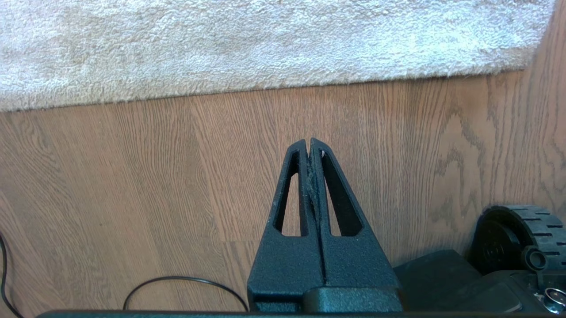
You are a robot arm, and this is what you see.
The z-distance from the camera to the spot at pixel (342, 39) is 15.2 inches.
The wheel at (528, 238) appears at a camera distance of 15.3 inches.
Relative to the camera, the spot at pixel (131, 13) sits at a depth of 15.2 inches.
